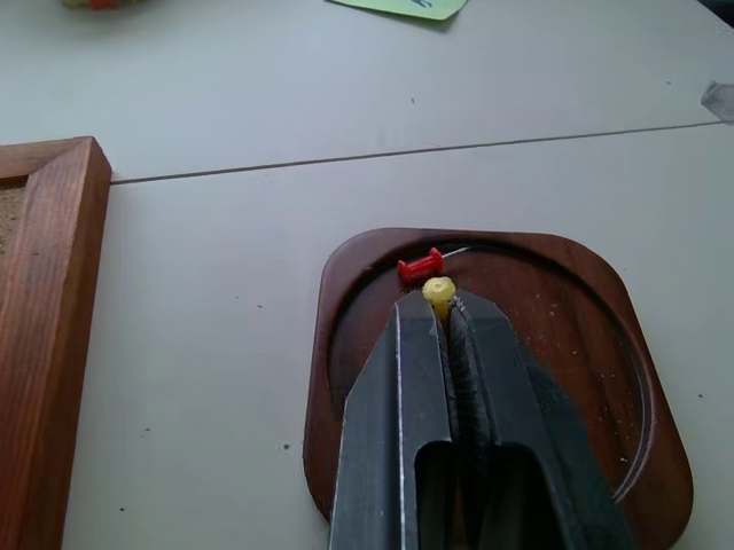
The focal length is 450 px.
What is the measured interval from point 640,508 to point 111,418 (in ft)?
0.48

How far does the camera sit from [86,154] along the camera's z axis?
0.16 metres

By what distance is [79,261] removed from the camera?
144 millimetres

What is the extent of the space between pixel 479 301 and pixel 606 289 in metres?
0.08

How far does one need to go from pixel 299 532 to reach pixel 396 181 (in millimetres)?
133

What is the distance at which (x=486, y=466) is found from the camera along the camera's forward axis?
0.06 m

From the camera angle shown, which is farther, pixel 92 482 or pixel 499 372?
pixel 92 482

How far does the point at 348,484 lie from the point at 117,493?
0.316 feet

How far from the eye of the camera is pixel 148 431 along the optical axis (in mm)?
129

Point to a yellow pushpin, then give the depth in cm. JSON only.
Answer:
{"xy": [438, 293], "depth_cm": 9.8}

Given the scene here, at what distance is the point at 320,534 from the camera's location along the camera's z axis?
0.12 metres

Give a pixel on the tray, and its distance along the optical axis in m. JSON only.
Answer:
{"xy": [598, 345], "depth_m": 0.139}

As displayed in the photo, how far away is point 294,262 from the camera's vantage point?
6.48 inches

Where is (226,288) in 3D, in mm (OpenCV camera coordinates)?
(-47, 5, 157)

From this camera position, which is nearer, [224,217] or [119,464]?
[119,464]

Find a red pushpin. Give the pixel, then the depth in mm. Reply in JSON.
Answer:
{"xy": [421, 266], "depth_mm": 148}

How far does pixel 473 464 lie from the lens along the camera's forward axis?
63 millimetres

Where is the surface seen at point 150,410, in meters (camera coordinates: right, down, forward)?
(-0.062, 0.041, 0.133)

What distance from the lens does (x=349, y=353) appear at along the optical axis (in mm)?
134

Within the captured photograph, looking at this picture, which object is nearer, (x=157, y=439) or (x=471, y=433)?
(x=471, y=433)
